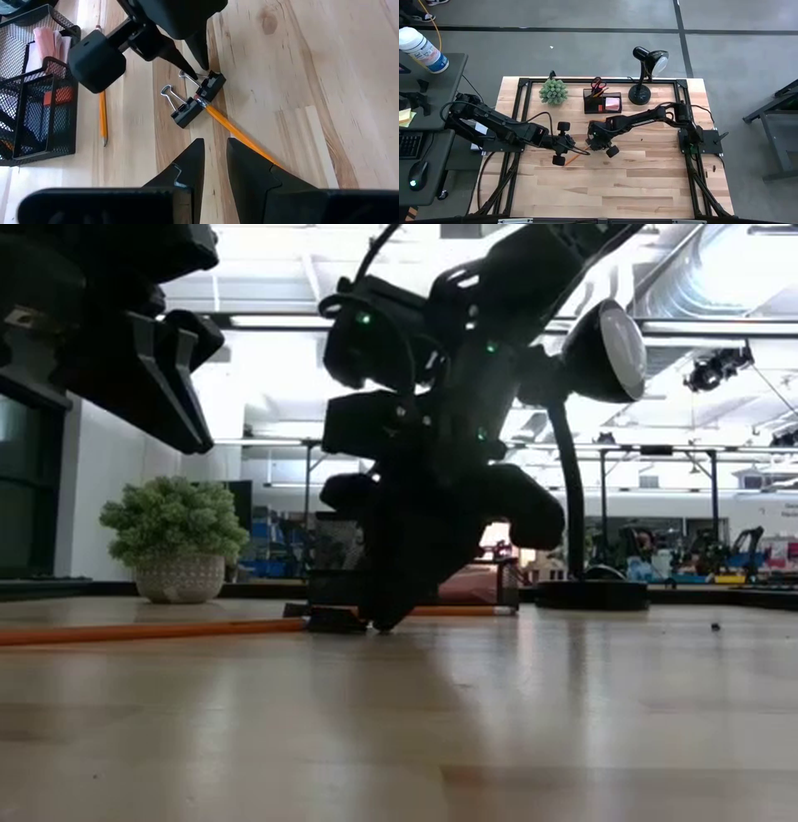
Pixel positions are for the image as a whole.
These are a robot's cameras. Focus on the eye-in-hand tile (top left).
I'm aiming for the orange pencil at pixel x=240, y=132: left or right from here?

right

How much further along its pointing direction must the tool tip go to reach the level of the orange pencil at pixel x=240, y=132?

10 cm

